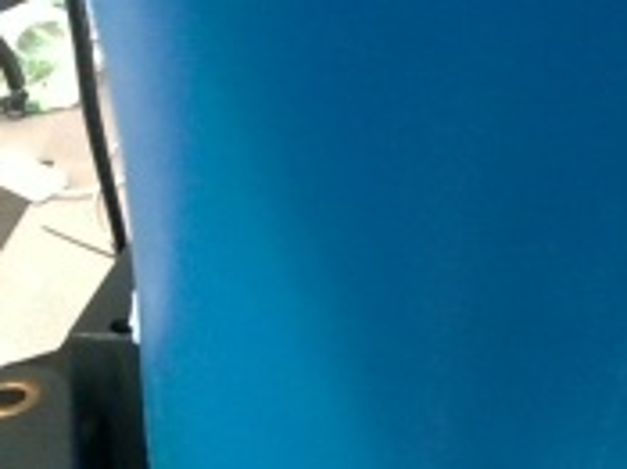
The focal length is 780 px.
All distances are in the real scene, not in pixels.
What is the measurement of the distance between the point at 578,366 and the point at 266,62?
0.026 m

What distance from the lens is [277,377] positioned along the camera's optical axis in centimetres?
5.3

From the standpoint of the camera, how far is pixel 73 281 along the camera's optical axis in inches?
62.88

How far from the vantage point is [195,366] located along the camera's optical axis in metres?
0.058

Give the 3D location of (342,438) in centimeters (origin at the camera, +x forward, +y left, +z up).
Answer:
(5.3, -0.2, -1.4)

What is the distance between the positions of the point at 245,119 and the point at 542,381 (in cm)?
2.4

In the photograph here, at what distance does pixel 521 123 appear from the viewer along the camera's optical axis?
0.041 meters

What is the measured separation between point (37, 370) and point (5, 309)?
1572mm

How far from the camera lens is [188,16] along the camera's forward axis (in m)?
0.044

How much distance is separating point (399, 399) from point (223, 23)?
0.026 metres

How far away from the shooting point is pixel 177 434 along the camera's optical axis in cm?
6.4

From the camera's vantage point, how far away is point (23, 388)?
8.0 centimetres

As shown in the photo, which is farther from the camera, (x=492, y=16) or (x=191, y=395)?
(x=191, y=395)

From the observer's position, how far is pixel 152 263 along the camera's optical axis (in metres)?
0.058

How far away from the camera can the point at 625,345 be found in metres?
0.047

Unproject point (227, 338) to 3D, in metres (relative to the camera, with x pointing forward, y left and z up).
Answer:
(0.054, 0.006, -0.007)

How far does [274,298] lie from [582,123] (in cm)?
2.2

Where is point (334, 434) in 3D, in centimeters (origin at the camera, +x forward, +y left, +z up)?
(5.3, -0.1, -1.4)
